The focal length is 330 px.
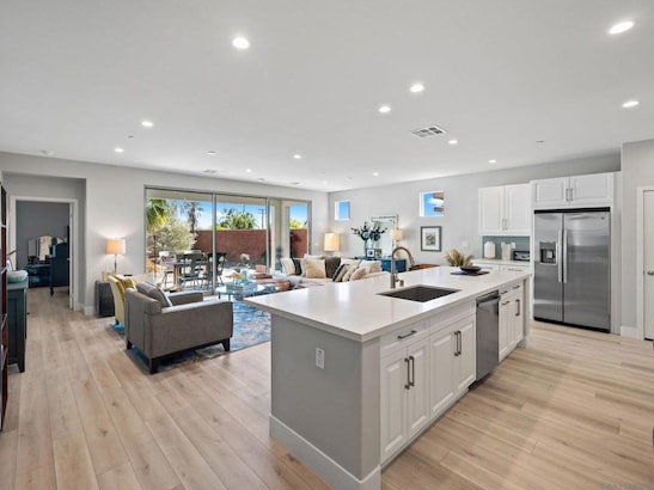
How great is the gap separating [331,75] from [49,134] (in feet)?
12.2

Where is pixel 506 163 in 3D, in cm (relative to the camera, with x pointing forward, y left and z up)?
(587, -306, 142)

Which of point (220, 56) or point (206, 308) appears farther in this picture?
point (206, 308)

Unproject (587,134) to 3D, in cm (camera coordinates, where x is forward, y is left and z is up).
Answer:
(426, -319, 137)

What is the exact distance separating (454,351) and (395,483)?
1.03 metres

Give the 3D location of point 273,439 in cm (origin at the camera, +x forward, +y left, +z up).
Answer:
(224, 37, -132)

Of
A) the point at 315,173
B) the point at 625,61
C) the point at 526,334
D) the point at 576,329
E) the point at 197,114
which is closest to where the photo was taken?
the point at 625,61

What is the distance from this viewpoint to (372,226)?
8.71m

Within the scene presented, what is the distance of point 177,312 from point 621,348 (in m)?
5.26

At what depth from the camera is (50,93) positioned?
276 cm

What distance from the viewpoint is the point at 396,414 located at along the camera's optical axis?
6.42 ft

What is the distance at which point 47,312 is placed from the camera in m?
5.70

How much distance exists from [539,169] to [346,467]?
6113 mm

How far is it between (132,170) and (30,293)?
4.67 metres

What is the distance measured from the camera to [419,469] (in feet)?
6.64

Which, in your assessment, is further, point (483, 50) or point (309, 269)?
point (309, 269)

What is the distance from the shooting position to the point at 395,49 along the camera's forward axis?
223 centimetres

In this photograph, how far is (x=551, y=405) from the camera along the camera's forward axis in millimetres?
2818

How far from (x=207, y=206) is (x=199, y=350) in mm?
4116

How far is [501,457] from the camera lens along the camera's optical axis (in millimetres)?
2159

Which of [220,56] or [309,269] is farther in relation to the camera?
[309,269]

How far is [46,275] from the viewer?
8657 millimetres

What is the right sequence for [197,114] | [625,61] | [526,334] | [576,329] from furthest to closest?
[576,329], [526,334], [197,114], [625,61]
